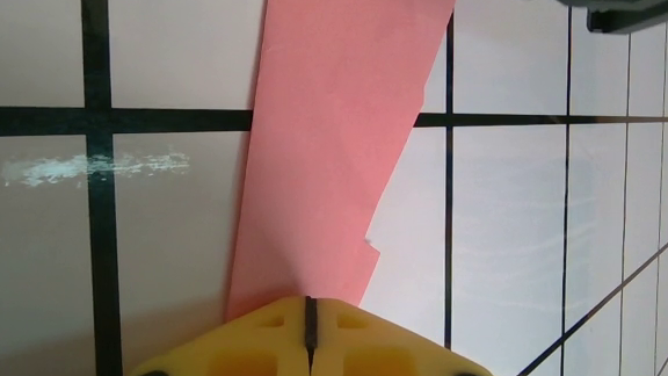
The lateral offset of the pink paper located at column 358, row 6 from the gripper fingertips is 1.1 centimetres to the right.
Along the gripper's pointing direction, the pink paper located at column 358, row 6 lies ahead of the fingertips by 4.2 centimetres.
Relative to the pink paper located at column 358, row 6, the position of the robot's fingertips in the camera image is lower.
